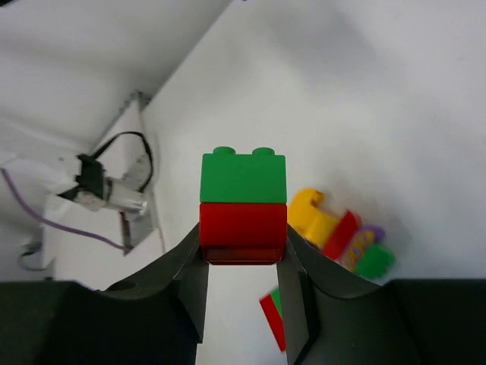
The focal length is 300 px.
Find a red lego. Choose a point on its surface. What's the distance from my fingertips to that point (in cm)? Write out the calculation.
Where the fingertips would meet: at (242, 229), depth ≈ 14.9 cm
Red lego: at (238, 233), depth ≈ 10.7 cm
Ahead = object depth - fingertip depth = 10.7 - 14.9 = -4.2 cm
Right of the fingertips ≈ -0.1 cm
Down from the fingertips ≈ -0.4 cm
Total distance = sqrt(ahead^2 + right^2 + down^2) = sqrt((-4.2)^2 + (-0.1)^2 + (-0.4)^2) = 4.2 cm
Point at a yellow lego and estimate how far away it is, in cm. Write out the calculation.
Location: (314, 224)
Opposite edges: (292, 200), (333, 229)
Size in pixels = sqrt((333 - 292)^2 + (229 - 200)^2) = 50 px
Physical size ≈ 5.6 cm
Depth = focal length * physical size / size in pixels = 300 * 5.6 / 50 = 33.6 cm
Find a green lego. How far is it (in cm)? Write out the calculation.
Location: (233, 178)
Opposite edges: (201, 174), (285, 175)
Size in pixels = sqrt((285 - 201)^2 + (175 - 174)^2) = 84 px
Physical size ≈ 3.1 cm
Depth = focal length * physical size / size in pixels = 300 * 3.1 / 84 = 11.1 cm
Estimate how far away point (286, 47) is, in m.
0.48
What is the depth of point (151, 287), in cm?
7.3
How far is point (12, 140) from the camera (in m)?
0.44
